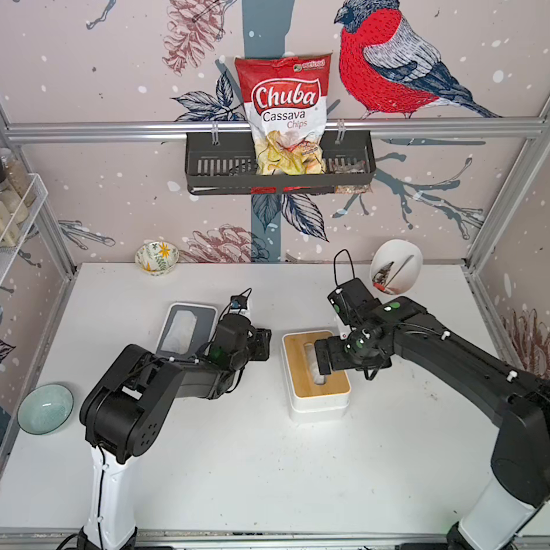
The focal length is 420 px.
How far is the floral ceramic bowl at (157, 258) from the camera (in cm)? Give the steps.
Endpoints: (134, 258), (180, 258)
Physical size: about 12.9 cm
Size in pixels = 180 - 134 = 46 px
Depth = focal length * physical size / size in pixels = 420 * 12.9 / 46 = 117.8 cm
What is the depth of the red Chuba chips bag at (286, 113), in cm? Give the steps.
Endpoints: (245, 113), (327, 113)
Physical size: about 16.2 cm
Size in pixels = 327 - 245 = 82 px
Depth = focal length * physical size / size in pixels = 420 * 16.2 / 82 = 83.0 cm
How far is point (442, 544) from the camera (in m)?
0.761
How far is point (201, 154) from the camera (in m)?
0.953
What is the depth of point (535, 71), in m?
0.874
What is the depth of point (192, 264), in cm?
125.8
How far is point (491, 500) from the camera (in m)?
0.568
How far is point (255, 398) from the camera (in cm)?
96.1
